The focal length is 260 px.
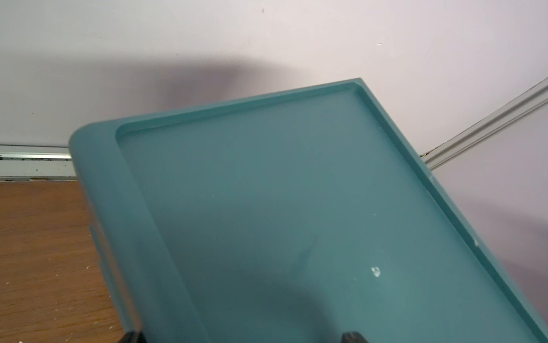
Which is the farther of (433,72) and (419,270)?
(433,72)

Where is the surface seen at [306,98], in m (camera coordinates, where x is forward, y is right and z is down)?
(0.158, 0.018, -0.040)

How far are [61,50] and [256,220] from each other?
224mm

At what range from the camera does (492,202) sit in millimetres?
555

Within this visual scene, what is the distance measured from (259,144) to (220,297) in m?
0.07

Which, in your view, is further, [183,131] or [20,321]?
[20,321]

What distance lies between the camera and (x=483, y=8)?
313 mm

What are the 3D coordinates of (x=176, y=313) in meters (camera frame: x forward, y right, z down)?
(0.069, -0.028, 0.037)

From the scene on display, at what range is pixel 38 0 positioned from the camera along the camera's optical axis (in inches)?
6.70

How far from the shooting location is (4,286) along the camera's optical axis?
0.21 metres

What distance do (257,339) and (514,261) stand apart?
654 mm

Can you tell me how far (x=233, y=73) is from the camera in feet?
0.91

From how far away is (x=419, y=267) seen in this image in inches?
5.47

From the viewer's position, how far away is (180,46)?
0.23 meters

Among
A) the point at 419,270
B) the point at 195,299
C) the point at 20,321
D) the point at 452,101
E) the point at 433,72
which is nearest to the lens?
the point at 195,299

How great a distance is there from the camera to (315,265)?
108 mm

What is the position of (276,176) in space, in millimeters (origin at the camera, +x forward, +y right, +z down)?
(120, 1, 2)

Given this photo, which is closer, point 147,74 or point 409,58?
point 147,74

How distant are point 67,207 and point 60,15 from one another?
0.599 feet

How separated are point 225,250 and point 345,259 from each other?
0.186 ft

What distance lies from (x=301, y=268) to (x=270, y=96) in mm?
82

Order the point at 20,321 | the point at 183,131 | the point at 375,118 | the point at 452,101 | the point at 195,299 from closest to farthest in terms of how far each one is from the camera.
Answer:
the point at 195,299 < the point at 183,131 < the point at 375,118 < the point at 20,321 < the point at 452,101

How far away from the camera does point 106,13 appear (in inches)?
7.54
